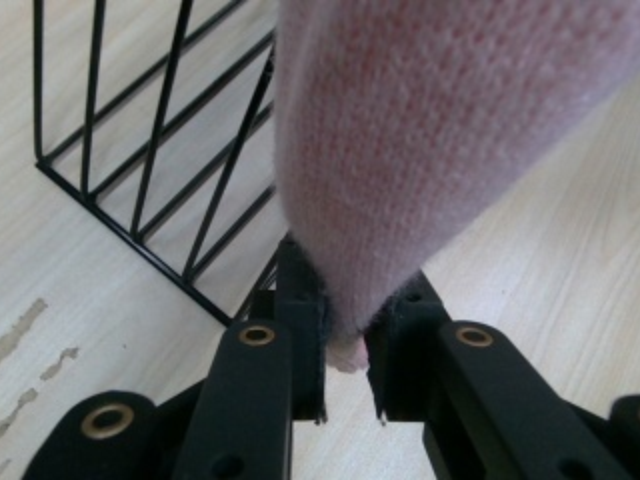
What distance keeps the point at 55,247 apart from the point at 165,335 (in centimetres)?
6.9

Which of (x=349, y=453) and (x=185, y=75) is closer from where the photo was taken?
(x=349, y=453)

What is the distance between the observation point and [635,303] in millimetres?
248

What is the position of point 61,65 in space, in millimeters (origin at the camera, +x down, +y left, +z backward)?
(-97, 143, -231)

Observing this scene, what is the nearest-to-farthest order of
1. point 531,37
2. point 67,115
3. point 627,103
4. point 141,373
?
point 531,37
point 141,373
point 67,115
point 627,103

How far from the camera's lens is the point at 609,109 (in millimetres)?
290

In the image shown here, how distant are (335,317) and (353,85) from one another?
0.156ft

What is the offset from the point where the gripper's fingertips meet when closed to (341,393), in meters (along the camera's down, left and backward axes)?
(0.065, -0.005, -0.091)

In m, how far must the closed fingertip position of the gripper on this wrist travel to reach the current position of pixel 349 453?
0.124

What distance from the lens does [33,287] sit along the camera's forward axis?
0.638 ft

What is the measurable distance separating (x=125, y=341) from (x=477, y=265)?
0.599ft

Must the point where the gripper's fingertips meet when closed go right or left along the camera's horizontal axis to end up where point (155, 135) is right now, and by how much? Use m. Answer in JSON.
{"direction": "left", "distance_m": 0.069}

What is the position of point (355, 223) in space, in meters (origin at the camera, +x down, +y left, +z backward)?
(-0.003, -0.006, -0.075)

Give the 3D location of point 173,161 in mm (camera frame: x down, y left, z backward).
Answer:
(-42, 78, -226)

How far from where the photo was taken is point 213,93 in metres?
0.241

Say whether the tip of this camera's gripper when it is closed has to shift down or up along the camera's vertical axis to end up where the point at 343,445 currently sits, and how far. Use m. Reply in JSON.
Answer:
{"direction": "down", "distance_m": 0.086}

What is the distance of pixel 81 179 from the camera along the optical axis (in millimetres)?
197

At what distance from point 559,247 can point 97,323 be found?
0.809ft

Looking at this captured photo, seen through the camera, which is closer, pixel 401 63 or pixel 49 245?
pixel 401 63

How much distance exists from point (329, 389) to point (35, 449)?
0.129 metres

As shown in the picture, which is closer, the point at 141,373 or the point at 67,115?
the point at 141,373

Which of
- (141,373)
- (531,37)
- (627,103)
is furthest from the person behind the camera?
(627,103)

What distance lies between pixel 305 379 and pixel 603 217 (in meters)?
0.252

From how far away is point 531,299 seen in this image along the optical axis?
0.238 m

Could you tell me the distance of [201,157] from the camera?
0.229 m

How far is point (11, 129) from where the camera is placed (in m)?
0.215

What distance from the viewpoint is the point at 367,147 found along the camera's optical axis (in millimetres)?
66
